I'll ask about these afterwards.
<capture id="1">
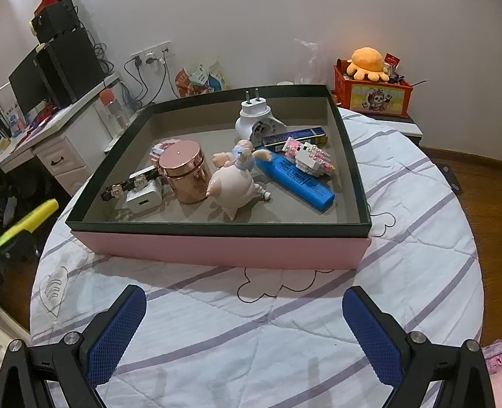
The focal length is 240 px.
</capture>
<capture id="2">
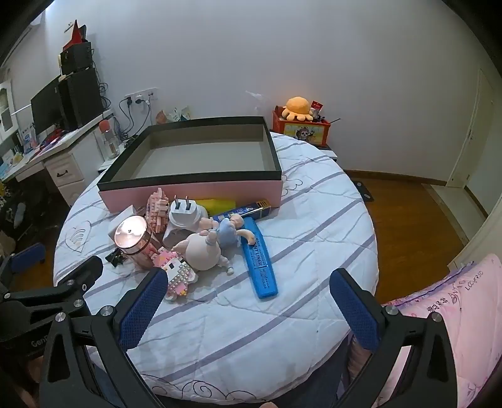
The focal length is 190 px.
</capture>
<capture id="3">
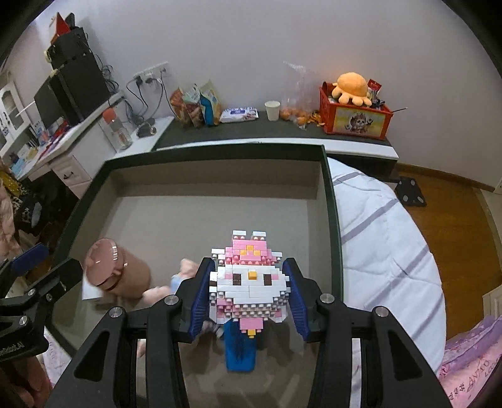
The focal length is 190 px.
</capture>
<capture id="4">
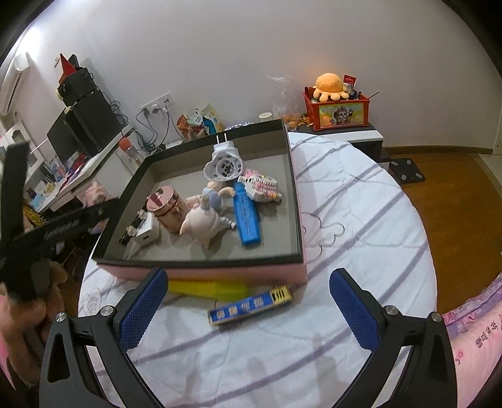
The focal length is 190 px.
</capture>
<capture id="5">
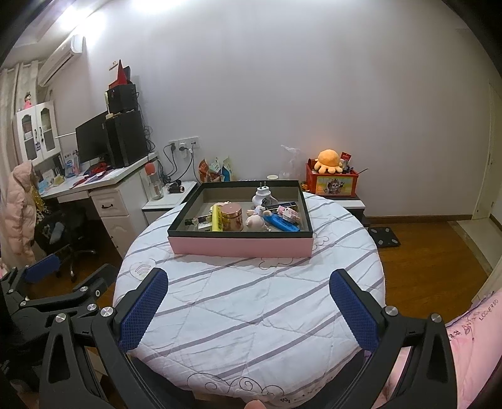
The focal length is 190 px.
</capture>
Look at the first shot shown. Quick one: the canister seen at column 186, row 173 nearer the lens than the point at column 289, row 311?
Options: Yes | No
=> No
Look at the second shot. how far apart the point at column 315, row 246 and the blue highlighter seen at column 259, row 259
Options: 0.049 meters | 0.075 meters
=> 0.075 meters
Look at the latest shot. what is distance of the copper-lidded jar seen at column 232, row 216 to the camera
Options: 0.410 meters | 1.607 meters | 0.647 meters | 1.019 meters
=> 0.410 meters
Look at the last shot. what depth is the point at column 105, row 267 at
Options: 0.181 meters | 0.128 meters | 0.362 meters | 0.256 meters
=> 0.128 meters
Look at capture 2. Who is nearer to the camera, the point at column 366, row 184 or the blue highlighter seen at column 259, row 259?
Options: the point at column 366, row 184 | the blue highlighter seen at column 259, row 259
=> the blue highlighter seen at column 259, row 259
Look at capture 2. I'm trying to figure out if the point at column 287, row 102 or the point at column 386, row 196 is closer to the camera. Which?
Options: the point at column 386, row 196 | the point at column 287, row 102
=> the point at column 287, row 102
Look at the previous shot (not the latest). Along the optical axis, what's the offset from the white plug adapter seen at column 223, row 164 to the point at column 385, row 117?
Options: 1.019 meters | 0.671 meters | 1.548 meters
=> 0.671 meters
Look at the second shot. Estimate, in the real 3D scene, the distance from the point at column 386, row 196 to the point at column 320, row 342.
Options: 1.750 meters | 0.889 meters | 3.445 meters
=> 1.750 meters
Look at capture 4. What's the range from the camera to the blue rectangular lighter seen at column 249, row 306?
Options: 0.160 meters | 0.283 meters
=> 0.160 meters
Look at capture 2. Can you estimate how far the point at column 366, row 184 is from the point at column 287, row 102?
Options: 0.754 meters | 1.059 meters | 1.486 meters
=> 1.059 meters
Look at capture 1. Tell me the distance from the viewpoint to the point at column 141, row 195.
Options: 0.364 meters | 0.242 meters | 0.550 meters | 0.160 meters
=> 0.242 meters
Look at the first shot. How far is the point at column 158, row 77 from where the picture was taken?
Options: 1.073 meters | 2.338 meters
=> 1.073 meters
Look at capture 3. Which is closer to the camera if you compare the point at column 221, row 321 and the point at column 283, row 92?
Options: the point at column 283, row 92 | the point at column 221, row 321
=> the point at column 221, row 321
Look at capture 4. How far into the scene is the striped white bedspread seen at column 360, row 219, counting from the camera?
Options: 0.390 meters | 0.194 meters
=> 0.194 meters
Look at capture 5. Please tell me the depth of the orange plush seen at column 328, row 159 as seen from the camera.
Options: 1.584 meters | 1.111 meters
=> 1.111 meters
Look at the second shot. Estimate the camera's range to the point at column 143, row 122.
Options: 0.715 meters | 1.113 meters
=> 1.113 meters
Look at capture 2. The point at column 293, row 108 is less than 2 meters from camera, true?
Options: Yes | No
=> Yes
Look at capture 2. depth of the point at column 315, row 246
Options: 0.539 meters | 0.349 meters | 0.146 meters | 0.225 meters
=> 0.225 meters
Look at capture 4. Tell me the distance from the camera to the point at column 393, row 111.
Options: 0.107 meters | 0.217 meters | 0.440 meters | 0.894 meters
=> 0.894 meters
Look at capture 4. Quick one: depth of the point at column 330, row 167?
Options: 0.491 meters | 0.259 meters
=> 0.259 meters
